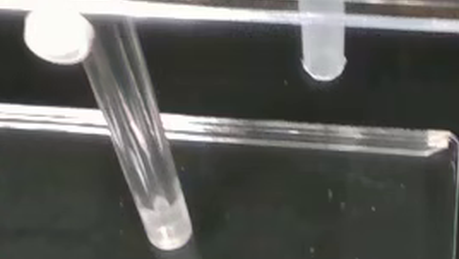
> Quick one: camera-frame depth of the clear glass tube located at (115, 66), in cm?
27.4
